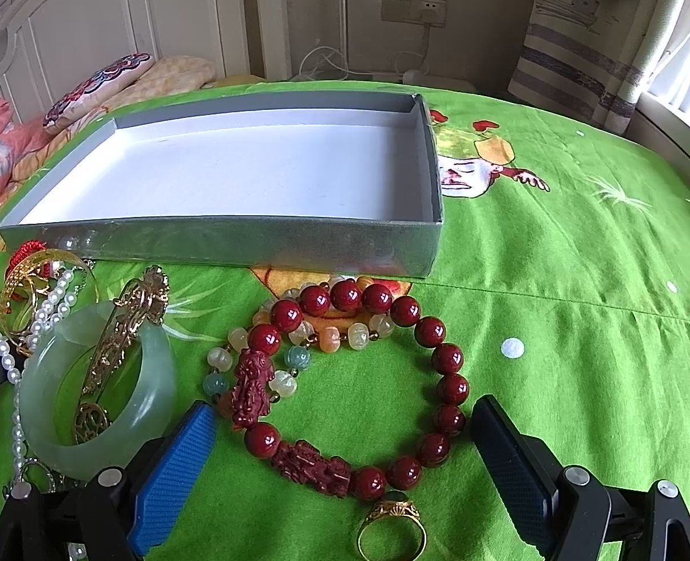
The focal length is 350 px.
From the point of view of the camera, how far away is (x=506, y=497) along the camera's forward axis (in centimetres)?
7.7

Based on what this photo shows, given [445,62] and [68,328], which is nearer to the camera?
[68,328]

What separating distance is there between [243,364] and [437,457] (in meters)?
0.071

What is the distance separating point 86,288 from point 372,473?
6.88 inches

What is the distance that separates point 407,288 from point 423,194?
61 mm

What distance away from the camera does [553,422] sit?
0.357 ft

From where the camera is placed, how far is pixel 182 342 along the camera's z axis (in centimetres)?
13.7

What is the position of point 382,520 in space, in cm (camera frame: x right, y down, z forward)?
(1.2, 7.5, 9.1)

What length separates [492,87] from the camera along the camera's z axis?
34.09 inches

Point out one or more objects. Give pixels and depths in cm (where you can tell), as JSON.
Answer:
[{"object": "grey box", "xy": [228, 243], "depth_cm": 15.2}, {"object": "jade bangle", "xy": [96, 386]}, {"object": "gold ring", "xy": [391, 529]}, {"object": "dark red bead bracelet", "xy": [360, 380]}]

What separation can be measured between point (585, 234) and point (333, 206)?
15.5 centimetres

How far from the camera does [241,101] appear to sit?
10.41 inches

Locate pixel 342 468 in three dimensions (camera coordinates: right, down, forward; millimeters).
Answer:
(-1, 59, 100)

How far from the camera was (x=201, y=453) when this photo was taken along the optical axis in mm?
96

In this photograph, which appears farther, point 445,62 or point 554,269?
point 445,62

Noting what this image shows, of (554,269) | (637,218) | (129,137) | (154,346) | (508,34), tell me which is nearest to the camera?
(154,346)

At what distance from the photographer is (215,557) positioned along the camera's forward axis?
0.266 ft

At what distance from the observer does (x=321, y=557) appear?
0.272ft
